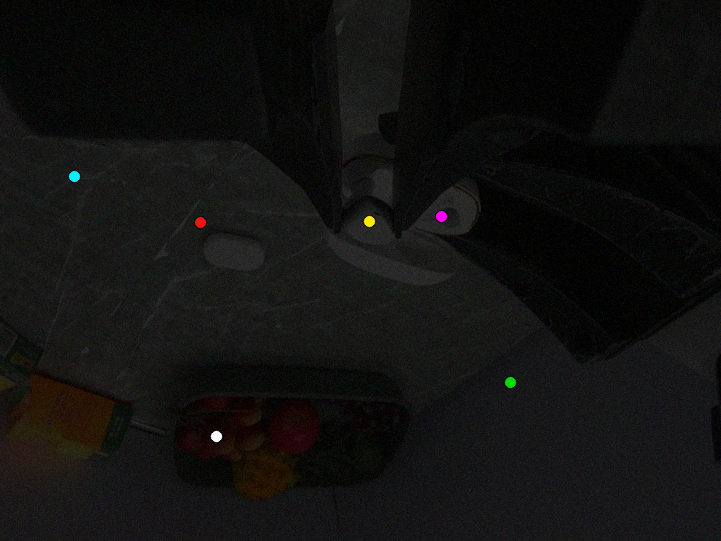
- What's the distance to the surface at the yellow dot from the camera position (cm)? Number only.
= 13.8
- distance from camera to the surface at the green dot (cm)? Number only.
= 71.0
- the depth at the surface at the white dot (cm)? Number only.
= 60.5
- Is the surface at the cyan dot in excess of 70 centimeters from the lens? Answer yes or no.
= no
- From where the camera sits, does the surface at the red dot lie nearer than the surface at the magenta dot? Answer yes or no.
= no
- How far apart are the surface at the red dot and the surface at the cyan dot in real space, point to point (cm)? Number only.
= 12.7
